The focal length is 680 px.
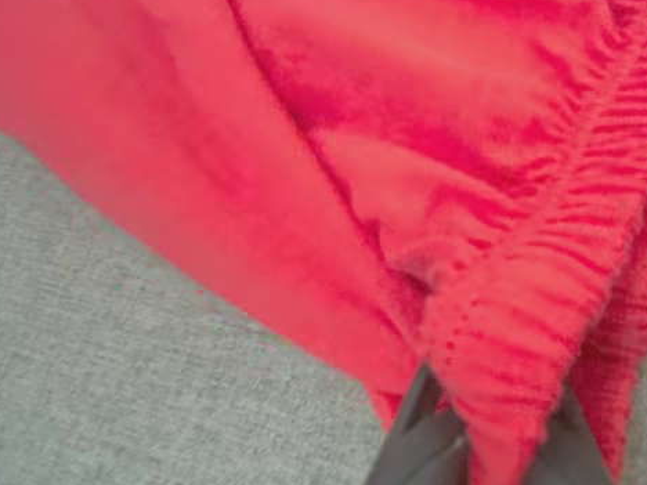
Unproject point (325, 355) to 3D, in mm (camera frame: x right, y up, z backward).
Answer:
(1, -20, -125)

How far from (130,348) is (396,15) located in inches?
3.27

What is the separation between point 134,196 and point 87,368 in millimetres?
35

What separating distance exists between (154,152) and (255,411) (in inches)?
2.24

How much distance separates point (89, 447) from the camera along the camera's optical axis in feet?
0.466

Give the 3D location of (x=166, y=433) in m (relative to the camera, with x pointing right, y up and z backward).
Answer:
(-0.028, -0.035, -0.135)

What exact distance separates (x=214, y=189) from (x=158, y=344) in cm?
3.2

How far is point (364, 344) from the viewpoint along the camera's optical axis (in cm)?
11.6

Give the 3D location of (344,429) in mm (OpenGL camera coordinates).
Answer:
(4, -32, -119)

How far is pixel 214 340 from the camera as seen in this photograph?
0.138 meters

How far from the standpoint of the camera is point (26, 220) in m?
0.177

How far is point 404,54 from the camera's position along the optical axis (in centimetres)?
12.4

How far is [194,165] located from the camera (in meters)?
0.145

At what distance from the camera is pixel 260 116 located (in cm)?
13.8

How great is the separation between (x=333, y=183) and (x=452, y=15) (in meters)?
0.039

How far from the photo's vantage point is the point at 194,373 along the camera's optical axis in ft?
0.451

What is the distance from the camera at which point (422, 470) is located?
72mm
